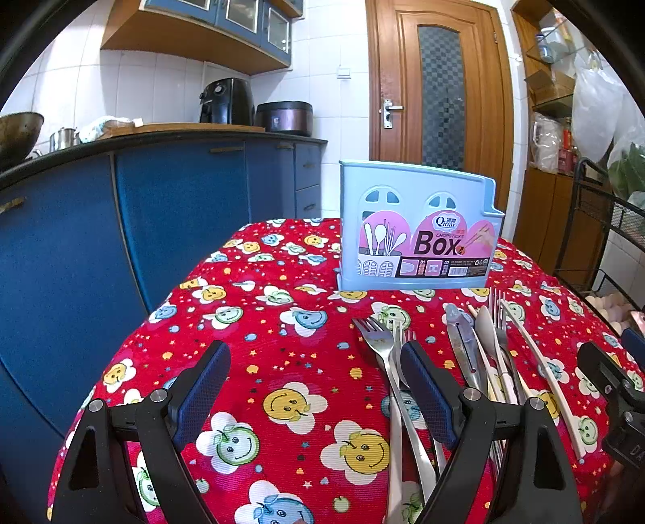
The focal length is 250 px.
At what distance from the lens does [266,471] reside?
0.098 meters

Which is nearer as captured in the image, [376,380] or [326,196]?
[376,380]

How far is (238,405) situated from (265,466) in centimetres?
4.5

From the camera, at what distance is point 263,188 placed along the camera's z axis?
87.1 cm

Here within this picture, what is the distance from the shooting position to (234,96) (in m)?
0.780

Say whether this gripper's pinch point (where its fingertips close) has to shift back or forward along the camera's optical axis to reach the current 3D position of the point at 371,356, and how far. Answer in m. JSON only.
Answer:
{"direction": "forward", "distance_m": 0.049}

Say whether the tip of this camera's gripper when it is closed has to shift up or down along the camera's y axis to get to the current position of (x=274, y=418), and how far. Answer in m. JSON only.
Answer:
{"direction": "down", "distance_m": 0.050}

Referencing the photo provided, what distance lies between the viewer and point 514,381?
134 millimetres

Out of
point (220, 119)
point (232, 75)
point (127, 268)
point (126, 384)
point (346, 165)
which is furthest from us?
point (232, 75)

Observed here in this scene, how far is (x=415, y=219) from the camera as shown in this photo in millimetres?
218

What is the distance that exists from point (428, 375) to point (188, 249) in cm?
63.5

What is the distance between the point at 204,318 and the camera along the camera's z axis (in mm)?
206

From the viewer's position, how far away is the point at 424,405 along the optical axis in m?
0.080

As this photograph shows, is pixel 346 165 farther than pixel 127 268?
No

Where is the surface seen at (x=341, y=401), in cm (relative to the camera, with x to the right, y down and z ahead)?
(1.5, 7.9, 14.3)

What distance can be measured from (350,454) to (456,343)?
0.129 m

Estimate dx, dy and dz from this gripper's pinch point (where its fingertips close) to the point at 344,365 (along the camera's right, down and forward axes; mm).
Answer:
(20, 30, 41)

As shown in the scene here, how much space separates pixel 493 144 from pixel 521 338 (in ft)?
4.577

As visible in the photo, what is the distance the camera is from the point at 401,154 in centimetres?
121.6

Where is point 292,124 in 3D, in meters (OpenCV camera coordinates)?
(-0.126, -0.760, 1.082)

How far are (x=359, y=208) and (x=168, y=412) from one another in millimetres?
211

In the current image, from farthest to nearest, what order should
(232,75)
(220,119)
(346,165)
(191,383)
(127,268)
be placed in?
(232,75) > (220,119) > (127,268) > (346,165) > (191,383)

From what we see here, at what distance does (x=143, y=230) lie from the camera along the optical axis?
436 millimetres

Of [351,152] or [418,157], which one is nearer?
[418,157]

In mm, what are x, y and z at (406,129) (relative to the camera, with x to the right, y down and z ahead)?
(493, -808, 1139)

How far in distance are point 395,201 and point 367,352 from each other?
0.135 meters

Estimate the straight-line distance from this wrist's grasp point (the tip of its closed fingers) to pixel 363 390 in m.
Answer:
0.056
